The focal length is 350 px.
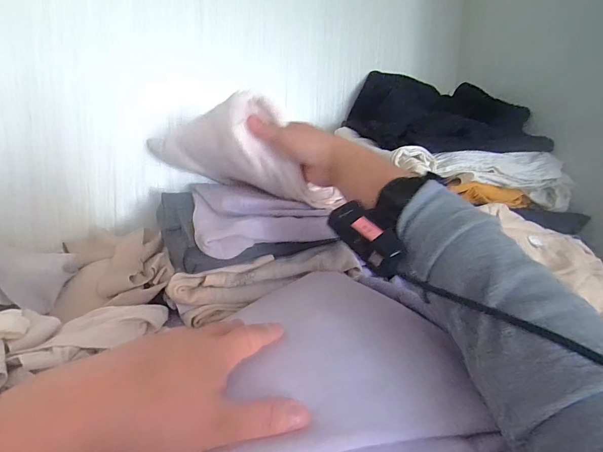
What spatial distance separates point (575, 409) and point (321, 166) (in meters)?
0.285

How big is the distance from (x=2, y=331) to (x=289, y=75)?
54.0cm

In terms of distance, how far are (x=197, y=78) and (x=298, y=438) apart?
1.765 ft

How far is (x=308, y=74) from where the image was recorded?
64.3 cm

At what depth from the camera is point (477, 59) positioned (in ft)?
2.461

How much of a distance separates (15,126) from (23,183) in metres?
0.076

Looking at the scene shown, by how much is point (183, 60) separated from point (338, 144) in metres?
0.336

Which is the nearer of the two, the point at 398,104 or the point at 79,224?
the point at 79,224

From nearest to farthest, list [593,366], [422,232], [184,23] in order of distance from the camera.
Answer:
[593,366]
[422,232]
[184,23]

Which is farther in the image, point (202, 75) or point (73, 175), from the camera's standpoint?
point (202, 75)

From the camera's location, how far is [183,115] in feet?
1.855

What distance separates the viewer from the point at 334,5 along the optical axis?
2.106 feet

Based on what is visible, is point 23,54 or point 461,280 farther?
point 23,54

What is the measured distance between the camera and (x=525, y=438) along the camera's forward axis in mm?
195

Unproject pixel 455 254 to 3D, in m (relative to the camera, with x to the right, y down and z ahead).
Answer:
(0.114, 0.021, 0.259)

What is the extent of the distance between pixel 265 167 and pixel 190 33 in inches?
11.03

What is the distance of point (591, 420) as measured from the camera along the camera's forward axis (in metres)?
0.177

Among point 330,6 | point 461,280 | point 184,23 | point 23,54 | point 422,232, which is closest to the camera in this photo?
point 461,280

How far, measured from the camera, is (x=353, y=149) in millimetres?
365

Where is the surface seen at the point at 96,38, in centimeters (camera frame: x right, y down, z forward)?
(-29.5, -26.8, 50.5)

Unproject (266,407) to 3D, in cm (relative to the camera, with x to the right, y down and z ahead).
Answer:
(-2.0, 10.1, 19.7)

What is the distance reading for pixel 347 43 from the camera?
664 mm

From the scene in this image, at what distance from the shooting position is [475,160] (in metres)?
0.516
